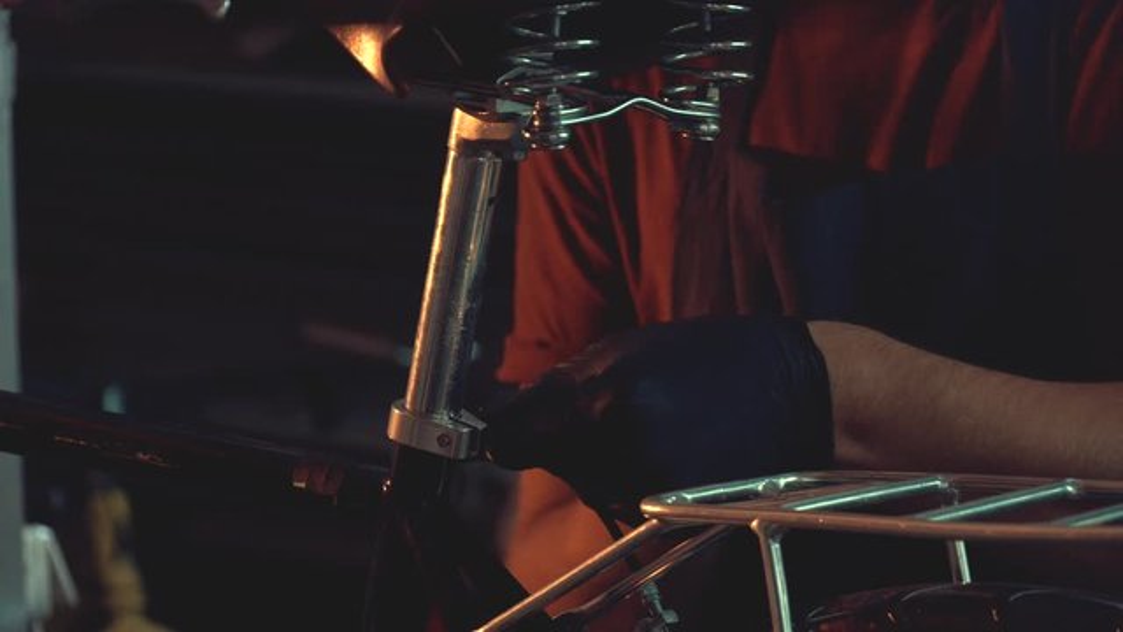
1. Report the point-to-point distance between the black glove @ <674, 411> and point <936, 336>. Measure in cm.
41 centimetres.
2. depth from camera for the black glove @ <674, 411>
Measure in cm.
137 centimetres.
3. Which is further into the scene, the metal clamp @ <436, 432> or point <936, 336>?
Point <936, 336>.
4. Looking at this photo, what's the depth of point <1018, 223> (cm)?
172 centimetres.
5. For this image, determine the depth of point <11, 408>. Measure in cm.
156 centimetres.
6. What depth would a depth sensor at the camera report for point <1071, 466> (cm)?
159 centimetres.
